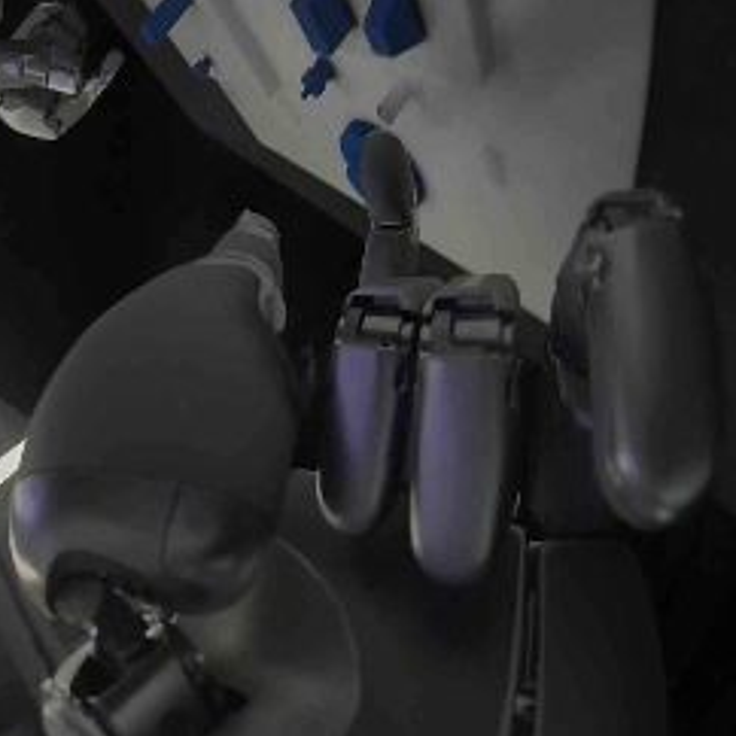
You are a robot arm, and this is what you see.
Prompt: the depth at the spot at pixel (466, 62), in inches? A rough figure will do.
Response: 5 inches

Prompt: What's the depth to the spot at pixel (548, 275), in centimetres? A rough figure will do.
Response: 21 centimetres

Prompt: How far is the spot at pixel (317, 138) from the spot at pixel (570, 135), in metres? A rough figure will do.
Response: 0.22 metres

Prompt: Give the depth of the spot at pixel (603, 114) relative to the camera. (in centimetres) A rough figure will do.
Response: 11 centimetres

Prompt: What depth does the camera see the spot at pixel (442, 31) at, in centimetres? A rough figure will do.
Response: 12 centimetres

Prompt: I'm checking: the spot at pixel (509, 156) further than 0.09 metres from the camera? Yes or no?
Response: yes

